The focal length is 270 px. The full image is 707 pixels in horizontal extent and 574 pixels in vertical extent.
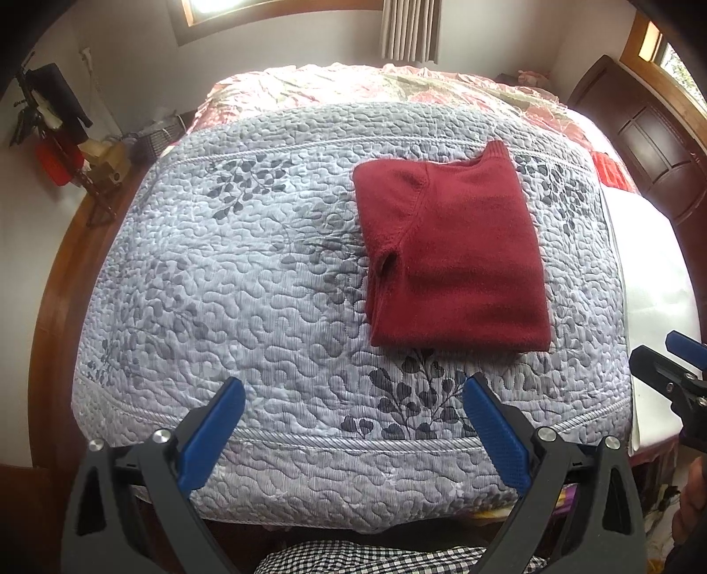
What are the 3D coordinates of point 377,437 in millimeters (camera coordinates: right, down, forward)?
(28, 155, 281)

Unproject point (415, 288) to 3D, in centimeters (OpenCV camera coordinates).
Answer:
(6.8, -1.3, 28.9)

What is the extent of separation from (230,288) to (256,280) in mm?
39

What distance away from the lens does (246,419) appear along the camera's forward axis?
0.944 ft

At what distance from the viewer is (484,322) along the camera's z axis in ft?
0.906

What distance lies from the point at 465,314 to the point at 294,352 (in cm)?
19.8

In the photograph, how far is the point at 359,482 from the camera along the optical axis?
259 mm

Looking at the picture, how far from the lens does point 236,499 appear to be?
0.251 m

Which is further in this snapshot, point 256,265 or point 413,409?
point 256,265

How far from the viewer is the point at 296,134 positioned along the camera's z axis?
439 mm

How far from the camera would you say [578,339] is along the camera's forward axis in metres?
0.295

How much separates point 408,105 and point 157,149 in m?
2.117

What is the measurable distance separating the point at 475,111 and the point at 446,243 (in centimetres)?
35.2

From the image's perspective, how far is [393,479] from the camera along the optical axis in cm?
26.0

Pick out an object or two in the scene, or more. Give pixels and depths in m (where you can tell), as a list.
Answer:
- grey quilted bedspread (265, 287): 0.335 m
- dark wooden headboard (654, 146)
- dark red sweater (455, 256): 0.295 m
- pink floral blanket (375, 86): 0.886 m

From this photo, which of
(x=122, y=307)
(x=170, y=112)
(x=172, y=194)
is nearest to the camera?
(x=122, y=307)

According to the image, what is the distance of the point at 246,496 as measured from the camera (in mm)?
253

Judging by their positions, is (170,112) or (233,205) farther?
(170,112)
